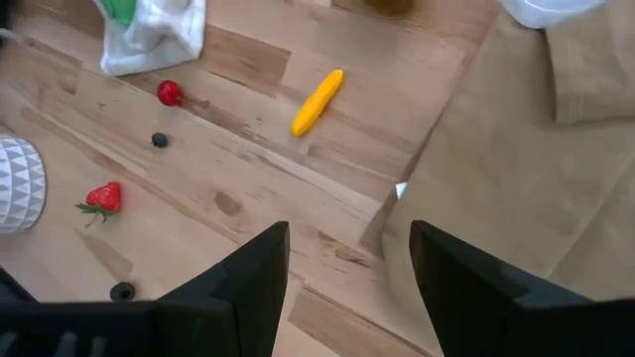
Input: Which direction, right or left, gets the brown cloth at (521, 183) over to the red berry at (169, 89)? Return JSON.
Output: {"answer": "left"}
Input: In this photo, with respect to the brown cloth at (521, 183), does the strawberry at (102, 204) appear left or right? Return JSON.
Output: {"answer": "left"}
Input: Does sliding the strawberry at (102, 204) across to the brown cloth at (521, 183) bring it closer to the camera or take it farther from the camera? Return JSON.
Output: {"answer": "closer"}
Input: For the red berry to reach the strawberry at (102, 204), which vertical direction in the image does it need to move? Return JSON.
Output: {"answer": "down"}
